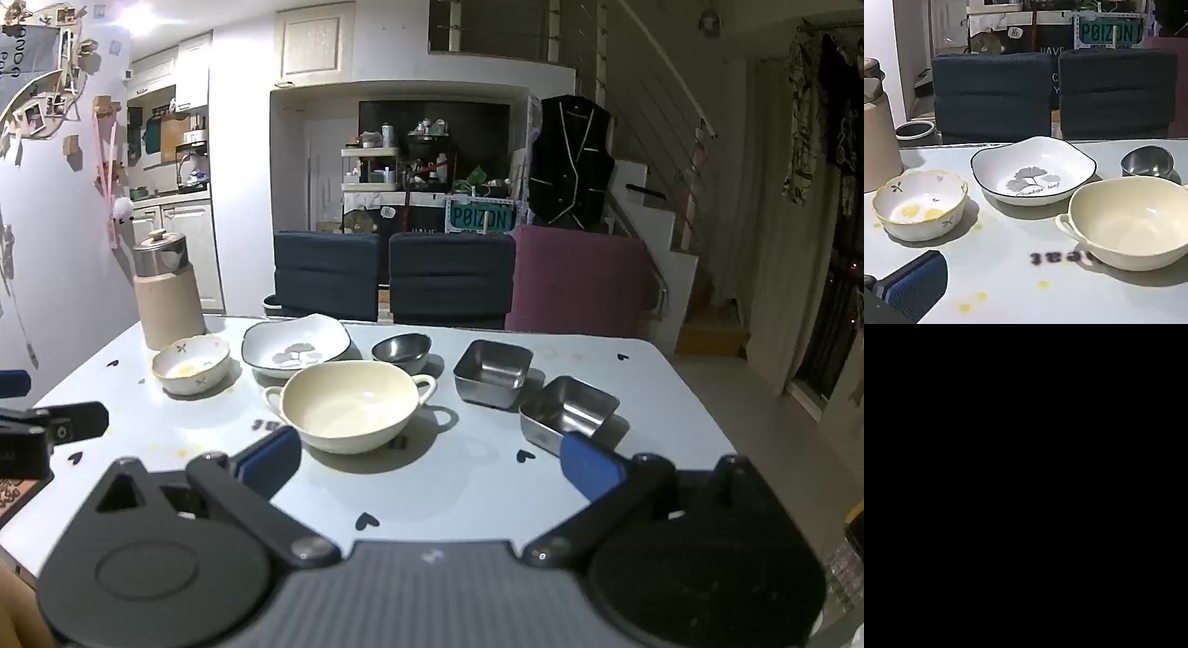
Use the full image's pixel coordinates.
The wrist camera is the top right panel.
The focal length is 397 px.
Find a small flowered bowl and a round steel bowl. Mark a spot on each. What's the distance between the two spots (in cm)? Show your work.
Small flowered bowl: pixel (920, 203), depth ≈ 58.7 cm
Round steel bowl: pixel (1147, 161), depth ≈ 67.1 cm
Offset across the image ≈ 37.2 cm
Depth offset = 67.1 - 58.7 = 8.4 cm
Total distance = sqrt(offset across the image^2 + depth offset^2) = sqrt(37.2^2 + 8.4^2) = 38.1 cm
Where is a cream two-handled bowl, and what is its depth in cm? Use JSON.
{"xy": [1136, 219], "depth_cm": 55.0}
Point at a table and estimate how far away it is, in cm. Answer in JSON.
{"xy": [1026, 295], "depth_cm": 43.9}
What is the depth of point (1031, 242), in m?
0.527
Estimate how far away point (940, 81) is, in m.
1.136
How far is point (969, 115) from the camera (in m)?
1.173
